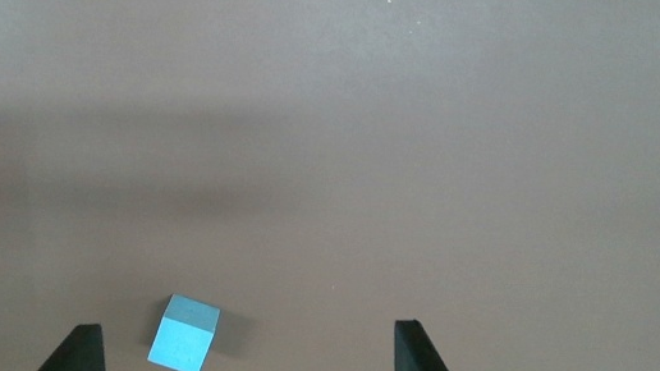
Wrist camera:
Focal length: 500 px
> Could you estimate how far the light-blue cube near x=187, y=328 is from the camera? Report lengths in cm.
It's 55.8 cm away.
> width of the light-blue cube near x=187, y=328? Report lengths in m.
Best guess: 0.061 m.
